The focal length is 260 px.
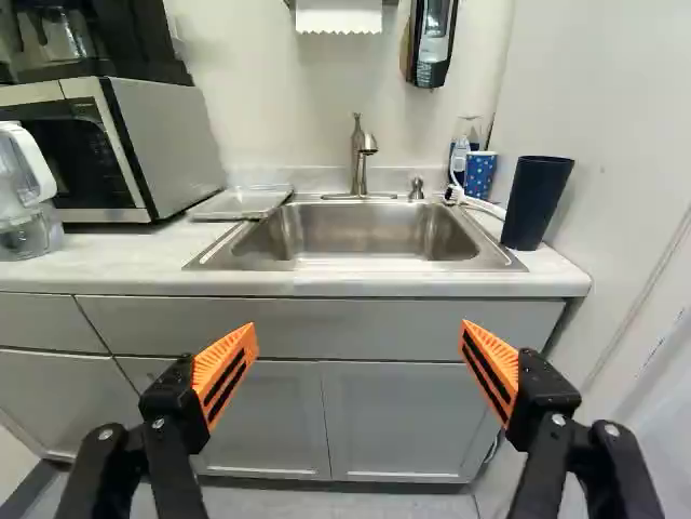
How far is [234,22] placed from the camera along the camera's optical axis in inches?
28.55

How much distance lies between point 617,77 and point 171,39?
98.1cm

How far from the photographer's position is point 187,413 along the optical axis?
11.1cm

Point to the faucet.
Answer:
[362, 156]

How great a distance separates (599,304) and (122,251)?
911 mm

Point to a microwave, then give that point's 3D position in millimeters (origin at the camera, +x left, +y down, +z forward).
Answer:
[161,145], at (471, -301, 619)

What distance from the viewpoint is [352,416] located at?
2.110 ft

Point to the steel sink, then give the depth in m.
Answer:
[362, 233], 0.878 m

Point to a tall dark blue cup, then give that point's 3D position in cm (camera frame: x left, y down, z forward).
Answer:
(538, 202), at (-33.6, -12.3, 47.2)

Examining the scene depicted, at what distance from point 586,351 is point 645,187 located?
27.3 cm

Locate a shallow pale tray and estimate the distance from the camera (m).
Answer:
(240, 202), 0.792 m

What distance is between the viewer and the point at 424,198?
869 millimetres

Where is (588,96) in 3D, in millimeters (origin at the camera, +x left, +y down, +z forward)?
(-410, -303, 440)

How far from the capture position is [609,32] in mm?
389

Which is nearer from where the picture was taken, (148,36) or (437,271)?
(437,271)

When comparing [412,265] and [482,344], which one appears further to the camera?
[412,265]

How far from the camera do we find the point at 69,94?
47.5 cm

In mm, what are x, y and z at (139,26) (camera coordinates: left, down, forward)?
(497, -560, 567)

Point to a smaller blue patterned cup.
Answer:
(481, 173)

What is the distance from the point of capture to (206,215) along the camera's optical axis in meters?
0.689

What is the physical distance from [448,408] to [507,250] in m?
0.391

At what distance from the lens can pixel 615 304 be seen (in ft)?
1.276

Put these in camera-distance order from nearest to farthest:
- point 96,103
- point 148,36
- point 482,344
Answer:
point 482,344, point 96,103, point 148,36
